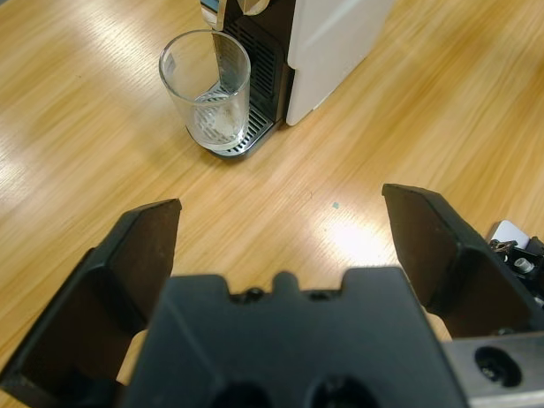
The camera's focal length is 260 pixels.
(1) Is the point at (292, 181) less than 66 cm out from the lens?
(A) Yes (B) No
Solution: A
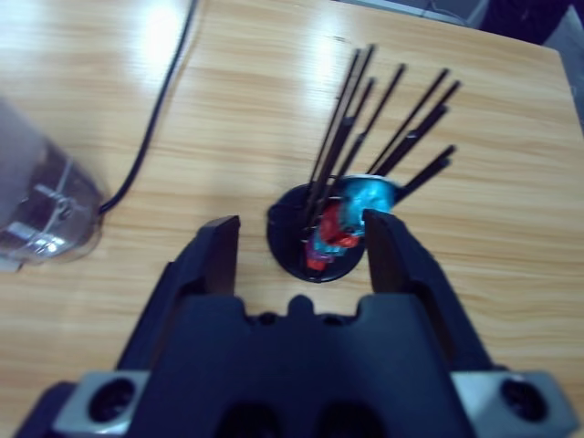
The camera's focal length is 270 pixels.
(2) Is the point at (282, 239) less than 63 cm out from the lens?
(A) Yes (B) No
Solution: A
